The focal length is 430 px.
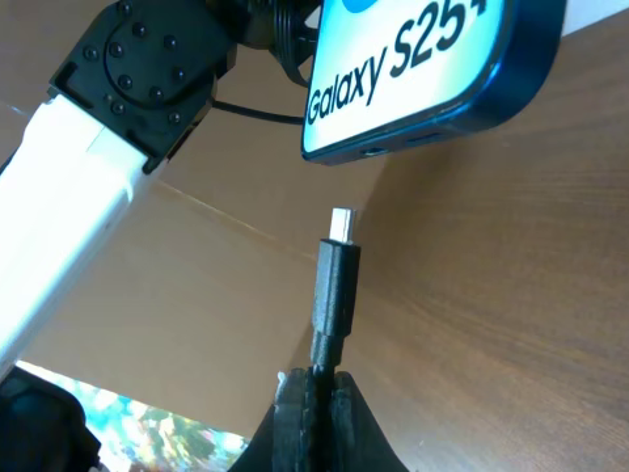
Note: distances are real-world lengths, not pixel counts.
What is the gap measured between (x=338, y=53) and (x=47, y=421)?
30.2 cm

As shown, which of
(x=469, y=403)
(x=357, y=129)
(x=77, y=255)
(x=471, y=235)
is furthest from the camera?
(x=471, y=235)

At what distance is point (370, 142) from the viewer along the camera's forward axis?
75 millimetres

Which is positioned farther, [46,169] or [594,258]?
[594,258]

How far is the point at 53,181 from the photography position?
214 millimetres

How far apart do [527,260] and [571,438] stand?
0.180 metres

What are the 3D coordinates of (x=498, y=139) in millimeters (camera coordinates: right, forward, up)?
(258, 584, 135)

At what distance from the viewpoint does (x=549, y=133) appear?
0.497m

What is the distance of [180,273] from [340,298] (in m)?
0.781

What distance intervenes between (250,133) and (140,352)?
468 mm

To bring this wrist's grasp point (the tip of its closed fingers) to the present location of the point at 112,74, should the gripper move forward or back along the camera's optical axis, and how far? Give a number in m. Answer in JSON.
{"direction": "forward", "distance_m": 0.106}

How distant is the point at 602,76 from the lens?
461 millimetres

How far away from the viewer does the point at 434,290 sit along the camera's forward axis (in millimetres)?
560

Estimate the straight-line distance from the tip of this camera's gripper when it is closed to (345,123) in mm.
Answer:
58

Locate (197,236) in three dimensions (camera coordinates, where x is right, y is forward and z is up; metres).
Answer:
(-0.224, 0.824, -0.001)

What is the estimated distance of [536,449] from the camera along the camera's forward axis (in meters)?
0.340

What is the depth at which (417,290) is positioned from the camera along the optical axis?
0.598 metres

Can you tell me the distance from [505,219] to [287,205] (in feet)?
1.525

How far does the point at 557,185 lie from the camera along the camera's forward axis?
1.473 ft

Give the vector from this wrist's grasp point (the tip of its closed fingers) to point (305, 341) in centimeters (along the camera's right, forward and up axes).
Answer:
(-1.9, 77.6, -18.1)

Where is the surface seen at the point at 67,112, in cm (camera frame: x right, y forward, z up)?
(-12.0, 20.9, 6.0)

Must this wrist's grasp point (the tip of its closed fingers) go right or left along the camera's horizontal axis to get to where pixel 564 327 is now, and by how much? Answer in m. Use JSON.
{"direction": "right", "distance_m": 0.218}

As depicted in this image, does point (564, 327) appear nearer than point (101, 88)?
No

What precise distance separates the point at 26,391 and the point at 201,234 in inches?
21.79

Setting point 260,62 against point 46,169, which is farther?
point 260,62

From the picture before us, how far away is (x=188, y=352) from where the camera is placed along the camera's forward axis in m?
0.839

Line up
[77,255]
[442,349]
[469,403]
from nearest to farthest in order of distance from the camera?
[77,255] → [469,403] → [442,349]
